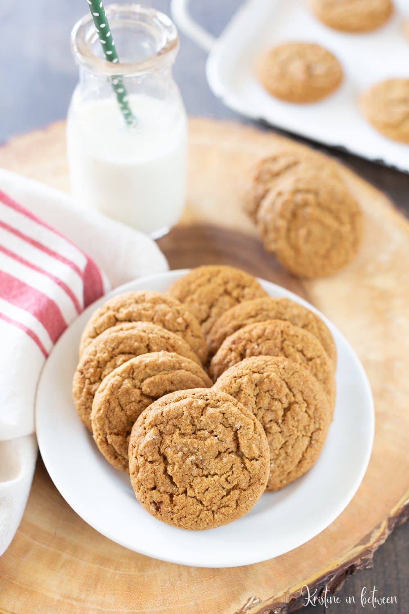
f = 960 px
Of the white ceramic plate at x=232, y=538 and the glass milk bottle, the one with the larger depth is the glass milk bottle.
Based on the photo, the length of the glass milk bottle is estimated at 13.5 cm.
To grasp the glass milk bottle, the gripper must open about 7.2 cm.
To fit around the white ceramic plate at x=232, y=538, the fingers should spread 16.1 cm.
